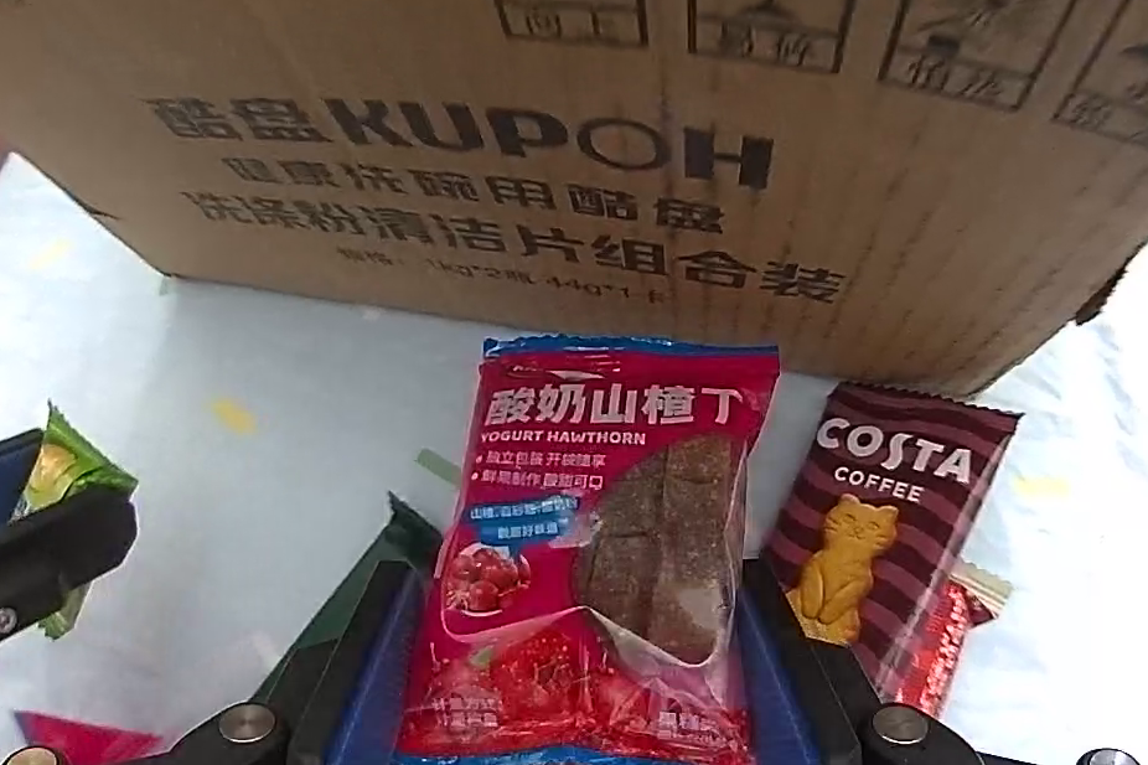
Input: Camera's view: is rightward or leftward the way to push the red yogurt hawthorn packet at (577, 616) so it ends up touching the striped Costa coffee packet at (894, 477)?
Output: rightward
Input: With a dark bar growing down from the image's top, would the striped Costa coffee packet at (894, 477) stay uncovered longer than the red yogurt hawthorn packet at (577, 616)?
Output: no
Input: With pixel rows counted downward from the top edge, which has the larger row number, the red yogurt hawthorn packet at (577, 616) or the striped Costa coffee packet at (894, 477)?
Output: the red yogurt hawthorn packet
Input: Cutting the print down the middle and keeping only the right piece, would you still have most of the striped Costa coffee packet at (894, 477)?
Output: yes
